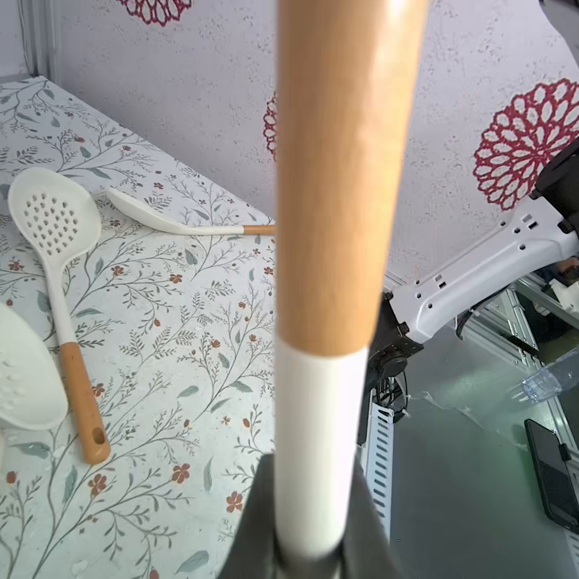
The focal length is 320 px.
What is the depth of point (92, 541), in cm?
27.7
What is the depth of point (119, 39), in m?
0.610
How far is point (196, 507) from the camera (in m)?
0.324
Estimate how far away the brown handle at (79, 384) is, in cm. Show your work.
True span ≈ 12.4 cm
Endpoints: (68, 342), (100, 462)
Span in the image = √((100 − 68)² + (462 − 342)²) = 124 px
Depth = focal length × true span / span in the image = 320 × 12.4 / 124 = 32.0 cm
